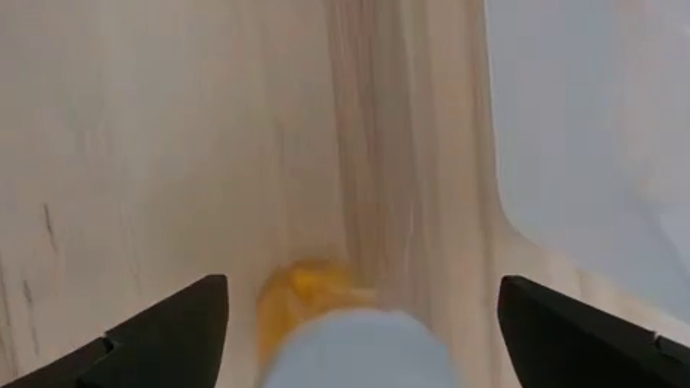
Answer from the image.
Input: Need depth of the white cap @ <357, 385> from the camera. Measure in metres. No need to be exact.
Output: about 0.08 metres
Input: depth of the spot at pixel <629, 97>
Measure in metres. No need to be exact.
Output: about 0.18 metres
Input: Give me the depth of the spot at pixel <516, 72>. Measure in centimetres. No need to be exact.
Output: about 17 centimetres
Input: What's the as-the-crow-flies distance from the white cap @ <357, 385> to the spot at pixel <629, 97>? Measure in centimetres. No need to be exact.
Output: about 16 centimetres
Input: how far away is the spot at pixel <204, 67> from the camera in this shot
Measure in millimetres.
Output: about 151 millimetres
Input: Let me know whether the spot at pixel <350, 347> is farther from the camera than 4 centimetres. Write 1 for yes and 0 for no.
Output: 1
